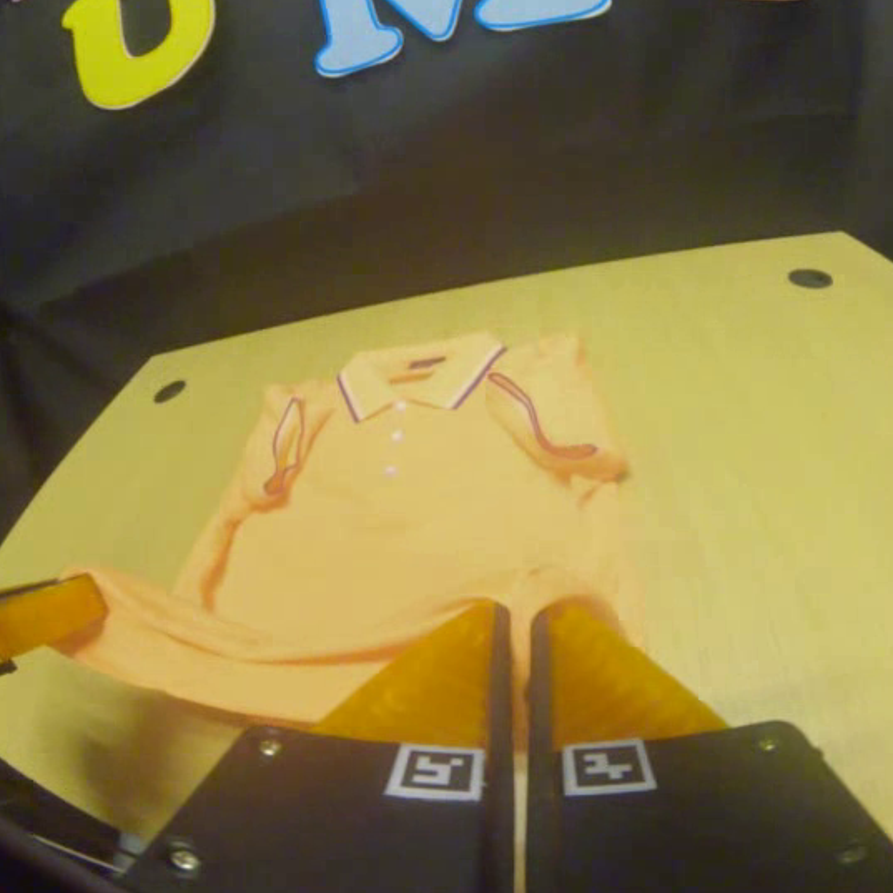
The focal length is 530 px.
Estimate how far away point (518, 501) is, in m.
0.363
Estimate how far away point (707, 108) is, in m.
0.539
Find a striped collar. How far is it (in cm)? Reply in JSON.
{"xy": [426, 373], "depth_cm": 52.9}
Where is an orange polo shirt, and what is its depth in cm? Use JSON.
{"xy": [419, 498], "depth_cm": 38.1}
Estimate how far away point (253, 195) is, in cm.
59.8
